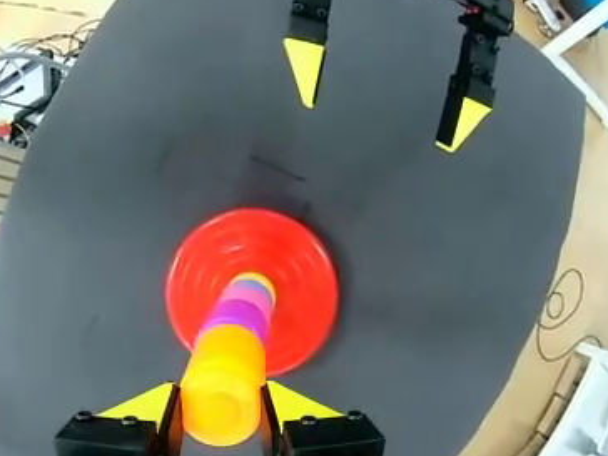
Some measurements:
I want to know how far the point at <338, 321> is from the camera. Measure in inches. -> About 14.2 inches from the camera.
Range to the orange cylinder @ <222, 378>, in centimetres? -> Approximately 10.0 centimetres.
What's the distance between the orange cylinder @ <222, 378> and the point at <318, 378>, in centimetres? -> 28.5 centimetres
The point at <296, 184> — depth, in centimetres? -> The camera is 36.2 centimetres from the point at <296, 184>.
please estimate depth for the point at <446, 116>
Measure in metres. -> The point at <446, 116> sits about 0.204 metres away.
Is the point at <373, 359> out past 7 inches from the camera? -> yes
